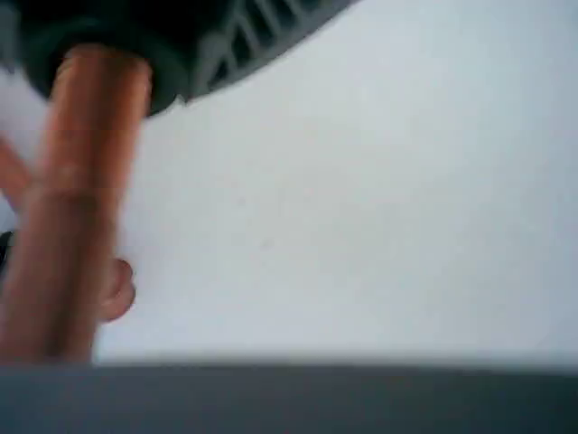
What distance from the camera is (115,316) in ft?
0.845

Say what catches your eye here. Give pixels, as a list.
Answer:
- dull black sleeve (91, 41)

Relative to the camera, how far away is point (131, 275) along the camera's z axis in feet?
0.913

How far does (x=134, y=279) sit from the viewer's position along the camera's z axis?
0.906ft
